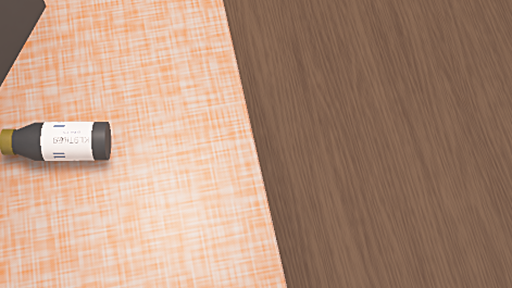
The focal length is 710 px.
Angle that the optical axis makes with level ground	66°
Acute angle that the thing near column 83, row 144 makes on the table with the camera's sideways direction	1°
